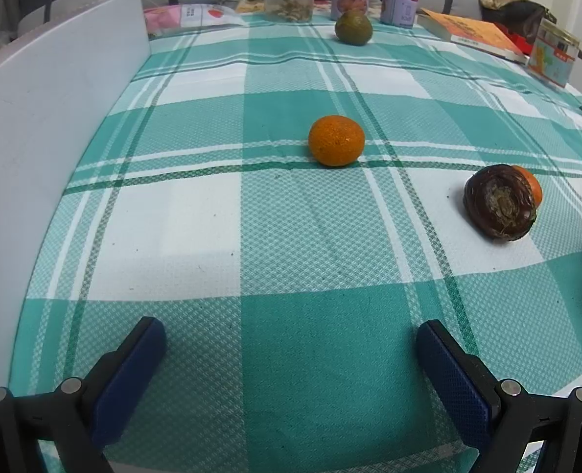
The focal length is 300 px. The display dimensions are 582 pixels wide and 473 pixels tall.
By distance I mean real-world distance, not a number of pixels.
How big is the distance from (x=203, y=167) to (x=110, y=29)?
0.651 ft

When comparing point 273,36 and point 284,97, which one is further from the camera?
point 273,36

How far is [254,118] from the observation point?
20.2 centimetres

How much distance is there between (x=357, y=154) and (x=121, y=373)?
0.152 meters

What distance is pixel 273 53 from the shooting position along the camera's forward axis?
0.290m

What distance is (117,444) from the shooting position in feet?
0.262

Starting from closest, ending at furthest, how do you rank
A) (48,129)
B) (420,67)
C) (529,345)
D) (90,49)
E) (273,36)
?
(529,345), (48,129), (90,49), (420,67), (273,36)

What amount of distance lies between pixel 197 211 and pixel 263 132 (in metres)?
0.076

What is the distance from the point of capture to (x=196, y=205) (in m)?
0.152

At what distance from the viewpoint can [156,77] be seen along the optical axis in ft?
0.863

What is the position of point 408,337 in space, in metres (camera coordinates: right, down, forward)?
(0.047, 0.040, 0.109)

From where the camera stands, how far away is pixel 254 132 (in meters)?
0.191

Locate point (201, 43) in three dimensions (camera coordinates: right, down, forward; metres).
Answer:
(-0.119, -0.258, 0.332)

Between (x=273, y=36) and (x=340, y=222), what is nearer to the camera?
(x=340, y=222)

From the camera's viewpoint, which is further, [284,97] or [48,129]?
[284,97]

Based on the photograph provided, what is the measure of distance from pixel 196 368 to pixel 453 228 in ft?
0.457

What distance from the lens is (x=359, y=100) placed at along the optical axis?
0.223 m

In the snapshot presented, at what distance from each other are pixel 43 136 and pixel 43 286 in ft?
0.303

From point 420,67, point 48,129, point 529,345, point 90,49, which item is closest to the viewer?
point 529,345

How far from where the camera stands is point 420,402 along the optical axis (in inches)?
3.66

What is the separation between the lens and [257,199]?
0.154m

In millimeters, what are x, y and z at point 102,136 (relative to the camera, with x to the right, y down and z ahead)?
(-151, -80, 199)

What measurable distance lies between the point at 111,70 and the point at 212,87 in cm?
10.6
